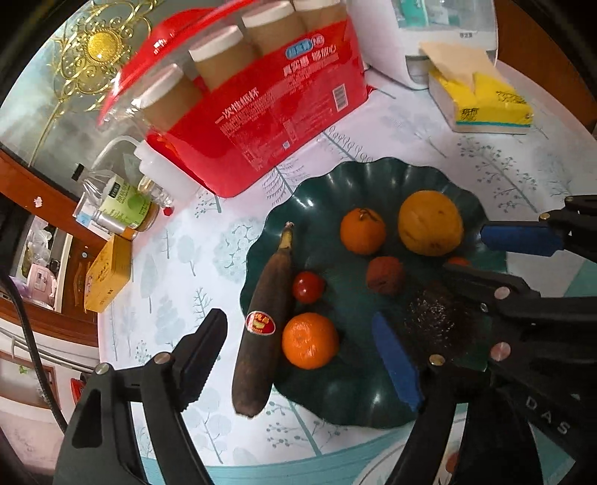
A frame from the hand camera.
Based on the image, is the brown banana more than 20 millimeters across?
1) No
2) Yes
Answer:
2
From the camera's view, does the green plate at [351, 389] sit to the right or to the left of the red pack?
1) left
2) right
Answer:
2
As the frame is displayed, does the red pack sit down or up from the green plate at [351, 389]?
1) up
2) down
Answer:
1
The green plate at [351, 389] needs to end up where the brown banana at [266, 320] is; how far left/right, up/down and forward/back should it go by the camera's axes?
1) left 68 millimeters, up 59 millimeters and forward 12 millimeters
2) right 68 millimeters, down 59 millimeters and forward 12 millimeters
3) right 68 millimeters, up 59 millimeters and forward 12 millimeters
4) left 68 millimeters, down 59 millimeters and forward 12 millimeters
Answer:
1
